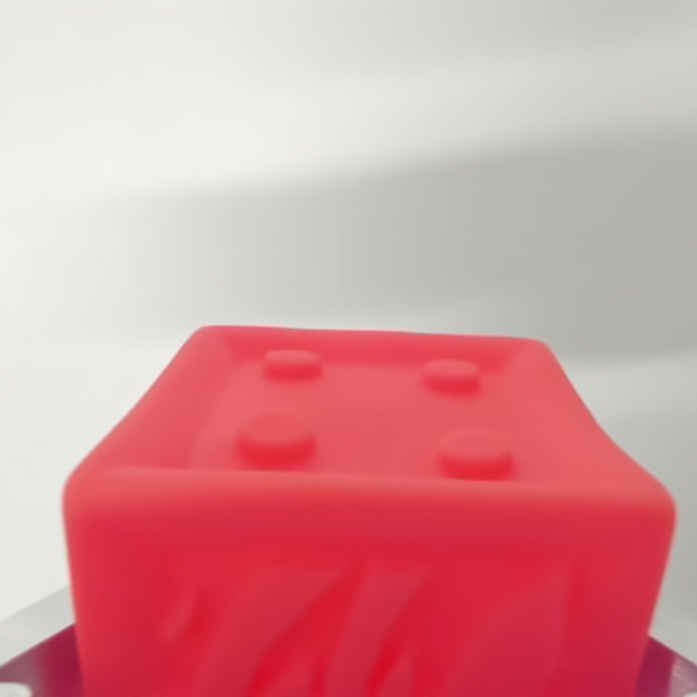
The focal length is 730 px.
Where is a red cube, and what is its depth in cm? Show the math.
Pixel: (327, 514)
Endpoints: (66, 512), (673, 512)
Size in the image = 673 - 66 = 607 px
Real size ~ 5.6 cm
Depth = focal length * real size / size in the image = 730 * 5.6 / 607 = 6.7 cm
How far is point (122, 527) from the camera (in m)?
0.067
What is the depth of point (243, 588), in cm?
6.9
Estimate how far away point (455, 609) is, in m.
0.071
